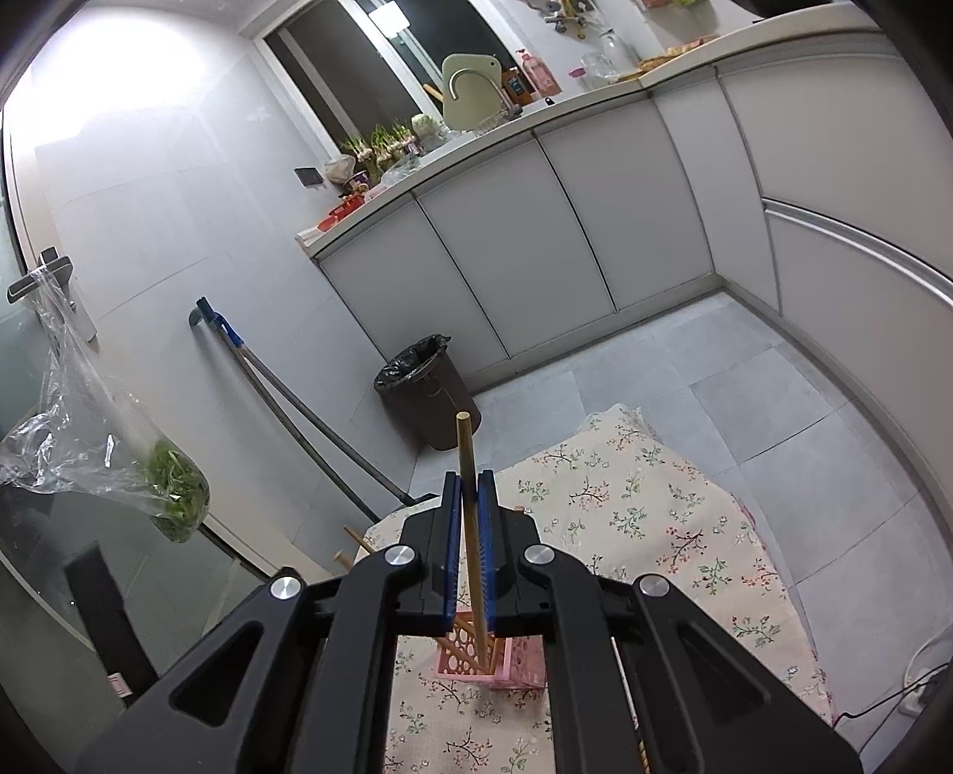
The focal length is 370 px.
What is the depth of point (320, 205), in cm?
125.3
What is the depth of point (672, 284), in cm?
107.6
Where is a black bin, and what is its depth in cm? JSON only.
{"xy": [422, 385], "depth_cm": 106.8}
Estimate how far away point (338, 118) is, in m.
1.375
